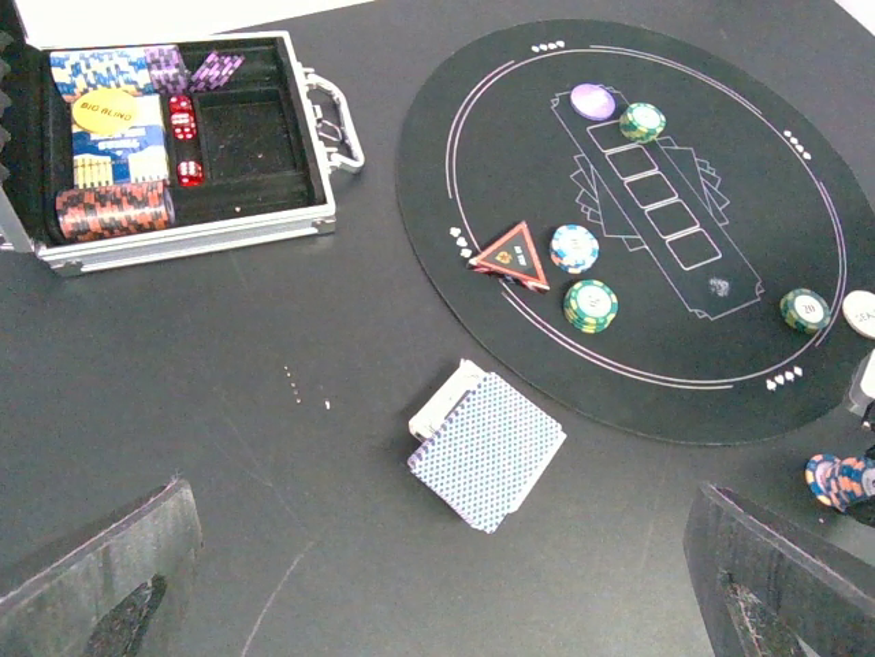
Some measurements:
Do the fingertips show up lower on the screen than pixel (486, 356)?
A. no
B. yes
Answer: B
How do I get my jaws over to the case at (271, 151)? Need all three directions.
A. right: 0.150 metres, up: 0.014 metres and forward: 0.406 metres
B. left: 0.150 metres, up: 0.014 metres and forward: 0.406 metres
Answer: B
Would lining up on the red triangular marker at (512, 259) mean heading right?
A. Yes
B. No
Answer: A
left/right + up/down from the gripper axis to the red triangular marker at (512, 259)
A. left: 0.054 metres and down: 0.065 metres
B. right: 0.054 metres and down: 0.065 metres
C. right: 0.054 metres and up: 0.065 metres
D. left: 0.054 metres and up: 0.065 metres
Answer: B
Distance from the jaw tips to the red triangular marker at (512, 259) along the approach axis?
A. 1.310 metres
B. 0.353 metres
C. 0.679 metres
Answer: B
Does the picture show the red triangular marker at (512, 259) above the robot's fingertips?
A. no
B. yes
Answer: B
